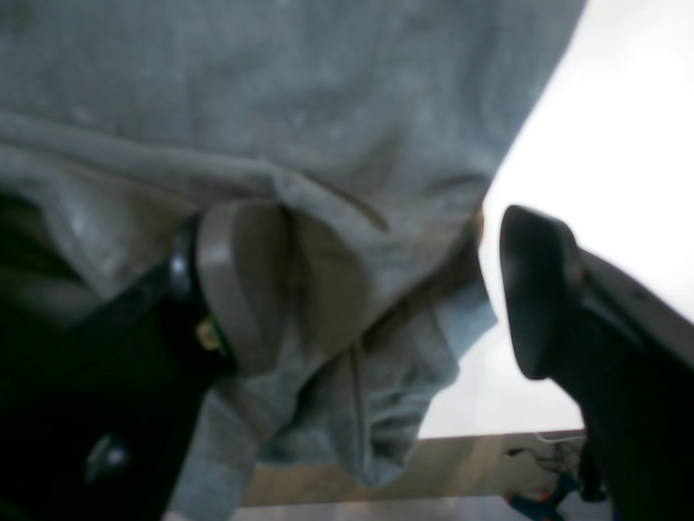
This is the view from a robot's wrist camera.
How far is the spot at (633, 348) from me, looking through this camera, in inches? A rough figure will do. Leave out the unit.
2

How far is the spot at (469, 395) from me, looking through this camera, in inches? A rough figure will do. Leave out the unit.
6

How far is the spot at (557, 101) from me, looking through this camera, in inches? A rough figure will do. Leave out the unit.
4

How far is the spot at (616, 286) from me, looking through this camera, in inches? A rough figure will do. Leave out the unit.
3

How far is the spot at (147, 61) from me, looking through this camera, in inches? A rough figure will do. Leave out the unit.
3

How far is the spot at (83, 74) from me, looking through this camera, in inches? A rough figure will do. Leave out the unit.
3

